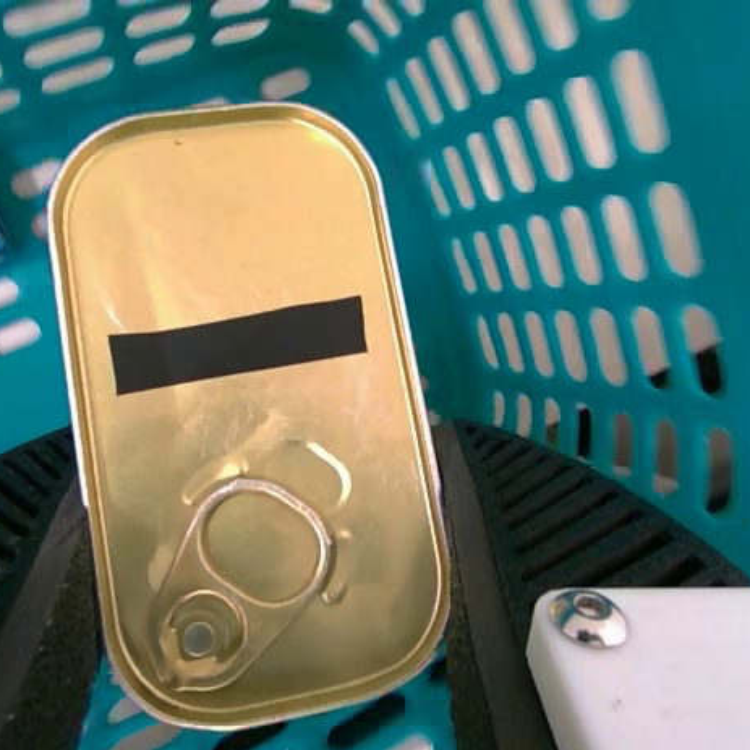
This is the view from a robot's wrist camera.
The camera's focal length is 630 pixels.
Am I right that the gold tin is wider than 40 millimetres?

Yes

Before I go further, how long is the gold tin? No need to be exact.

Approx. 102 millimetres

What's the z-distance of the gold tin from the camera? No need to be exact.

Approx. 106 millimetres

